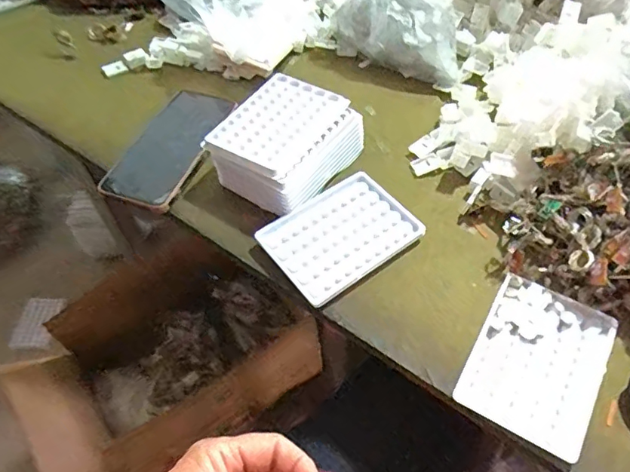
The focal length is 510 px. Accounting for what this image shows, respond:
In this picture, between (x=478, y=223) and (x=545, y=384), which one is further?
(x=478, y=223)

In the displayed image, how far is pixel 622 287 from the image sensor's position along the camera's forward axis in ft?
1.360

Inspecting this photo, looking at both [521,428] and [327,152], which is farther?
[327,152]

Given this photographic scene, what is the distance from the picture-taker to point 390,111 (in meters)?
0.583

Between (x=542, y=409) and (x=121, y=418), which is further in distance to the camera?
(x=121, y=418)

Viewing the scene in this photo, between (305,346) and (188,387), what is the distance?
0.245m

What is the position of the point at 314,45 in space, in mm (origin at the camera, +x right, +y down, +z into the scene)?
(0, -238, 644)

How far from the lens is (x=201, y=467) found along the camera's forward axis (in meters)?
0.320

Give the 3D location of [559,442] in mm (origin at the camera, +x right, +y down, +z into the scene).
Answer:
(177, 150, 364)

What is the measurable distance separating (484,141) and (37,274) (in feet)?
4.306

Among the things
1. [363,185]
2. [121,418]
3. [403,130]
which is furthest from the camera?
[121,418]

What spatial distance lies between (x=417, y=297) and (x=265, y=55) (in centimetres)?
34.2

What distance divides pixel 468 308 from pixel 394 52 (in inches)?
12.57

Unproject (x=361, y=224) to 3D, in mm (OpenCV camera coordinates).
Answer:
(43, -11, 479)

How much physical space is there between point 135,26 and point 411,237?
0.465 m

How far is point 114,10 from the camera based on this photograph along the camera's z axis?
0.687 metres

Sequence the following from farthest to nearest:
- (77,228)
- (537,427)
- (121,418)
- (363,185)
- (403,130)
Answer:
(77,228) > (121,418) > (403,130) > (363,185) > (537,427)

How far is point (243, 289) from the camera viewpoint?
3.703 feet

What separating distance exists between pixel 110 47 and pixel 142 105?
0.091 meters

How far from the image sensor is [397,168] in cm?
53.2

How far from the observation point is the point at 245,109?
0.506 m

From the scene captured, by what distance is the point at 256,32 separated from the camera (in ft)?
2.003

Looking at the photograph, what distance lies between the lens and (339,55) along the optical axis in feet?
2.080
